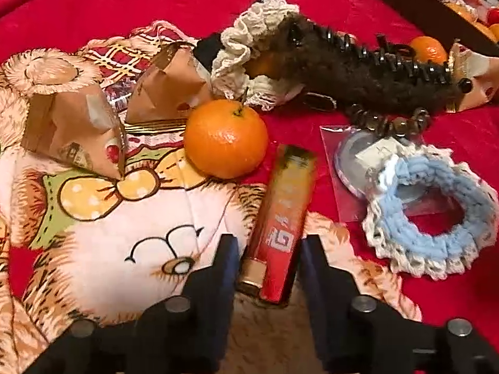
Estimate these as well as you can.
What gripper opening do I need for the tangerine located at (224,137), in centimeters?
3.8 centimeters.
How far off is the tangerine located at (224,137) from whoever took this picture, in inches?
5.4 inches.
